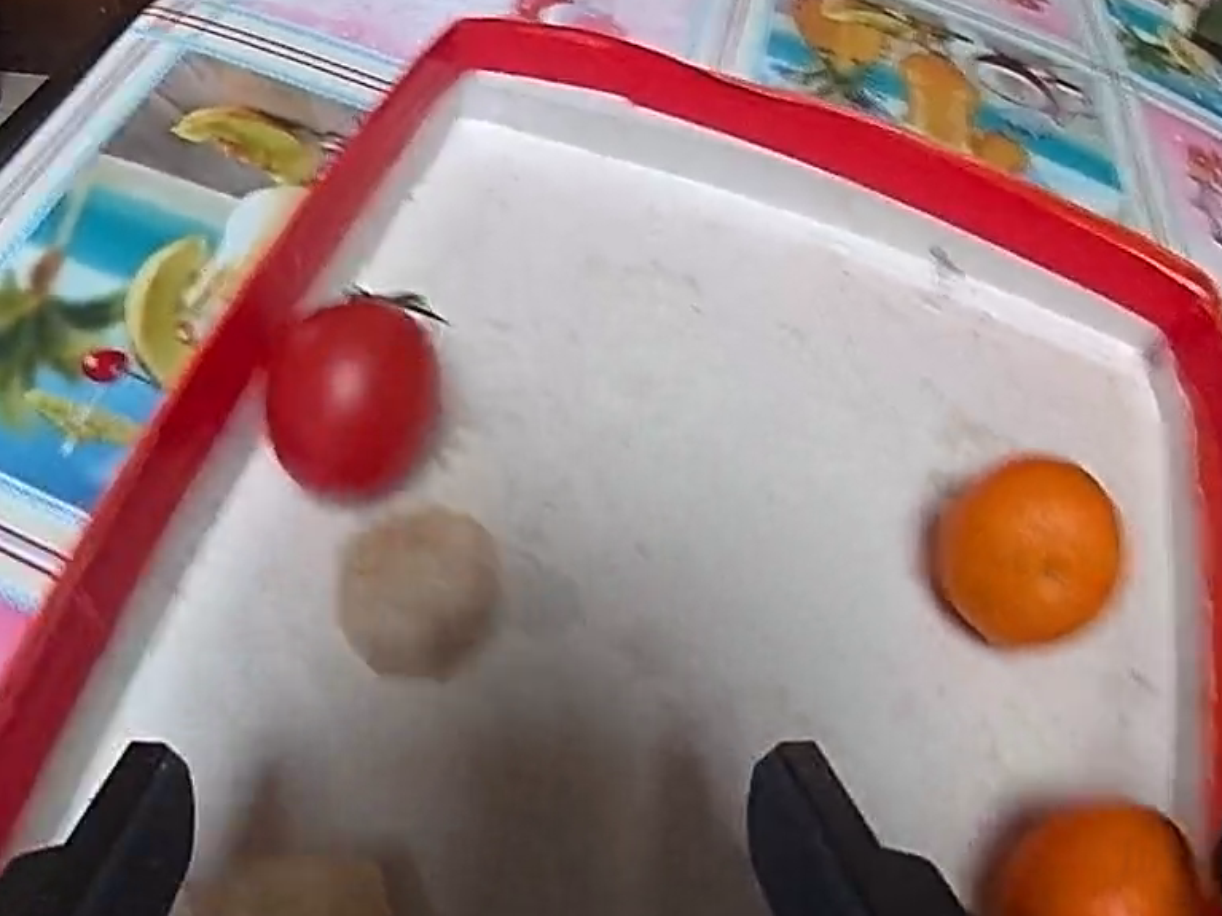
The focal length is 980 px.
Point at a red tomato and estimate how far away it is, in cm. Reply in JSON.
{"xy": [352, 376], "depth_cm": 15.6}
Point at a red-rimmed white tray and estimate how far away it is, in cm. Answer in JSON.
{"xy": [733, 333], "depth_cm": 19.6}
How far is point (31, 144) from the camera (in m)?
0.207
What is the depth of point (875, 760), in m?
0.150
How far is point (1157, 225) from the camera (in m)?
0.233
